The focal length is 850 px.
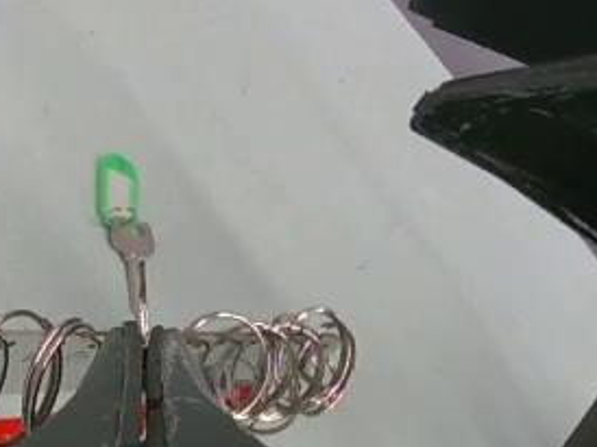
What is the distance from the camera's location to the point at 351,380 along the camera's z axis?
1.560 feet

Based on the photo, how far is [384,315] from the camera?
20.68 inches

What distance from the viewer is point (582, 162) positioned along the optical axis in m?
0.227

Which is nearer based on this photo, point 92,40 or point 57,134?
point 57,134

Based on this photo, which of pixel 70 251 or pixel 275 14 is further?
pixel 275 14

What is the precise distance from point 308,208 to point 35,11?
0.656 ft

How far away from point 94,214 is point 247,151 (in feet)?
0.436

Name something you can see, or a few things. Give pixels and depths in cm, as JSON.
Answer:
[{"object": "green key", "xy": [116, 206], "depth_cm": 42.2}]

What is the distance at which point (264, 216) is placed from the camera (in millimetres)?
501

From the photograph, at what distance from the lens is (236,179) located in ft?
1.653

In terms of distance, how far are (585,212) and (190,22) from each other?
1.249ft

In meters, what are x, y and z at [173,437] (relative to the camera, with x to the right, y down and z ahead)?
(-0.014, 0.024, 0.093)

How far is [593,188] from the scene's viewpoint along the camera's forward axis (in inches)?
9.11

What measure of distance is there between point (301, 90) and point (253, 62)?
0.041m

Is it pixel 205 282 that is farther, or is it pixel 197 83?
pixel 197 83

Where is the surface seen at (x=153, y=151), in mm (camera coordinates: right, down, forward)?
(-82, -40, 472)

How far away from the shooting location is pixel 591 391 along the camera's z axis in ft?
2.061

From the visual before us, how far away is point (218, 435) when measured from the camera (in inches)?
3.71
